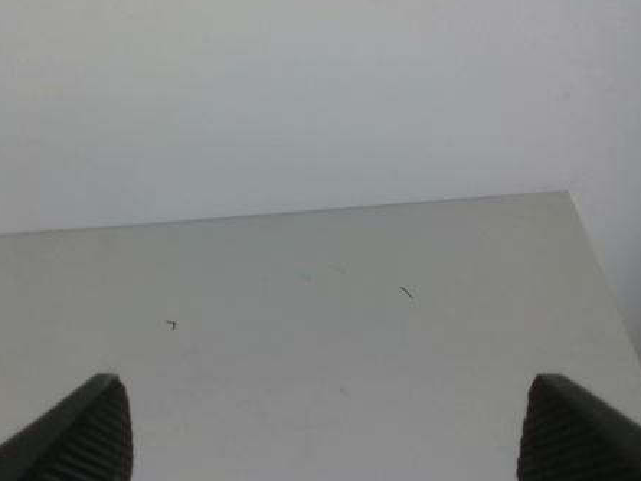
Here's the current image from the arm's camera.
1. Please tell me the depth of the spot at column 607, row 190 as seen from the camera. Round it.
Somewhere near 27 in.
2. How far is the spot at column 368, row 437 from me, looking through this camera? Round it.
19 in.
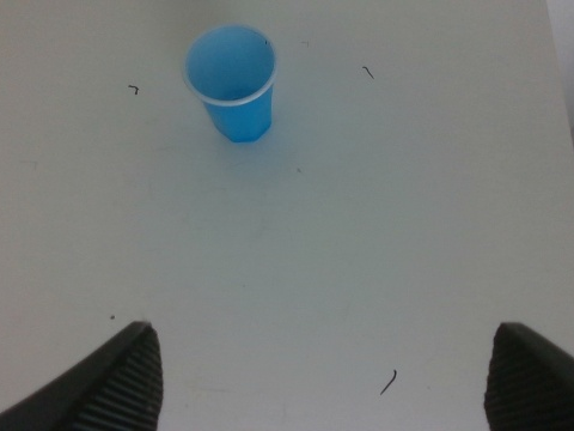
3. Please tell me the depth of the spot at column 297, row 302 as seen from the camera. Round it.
Somewhere near 17 in.
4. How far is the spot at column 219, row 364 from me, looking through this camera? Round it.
16 in.
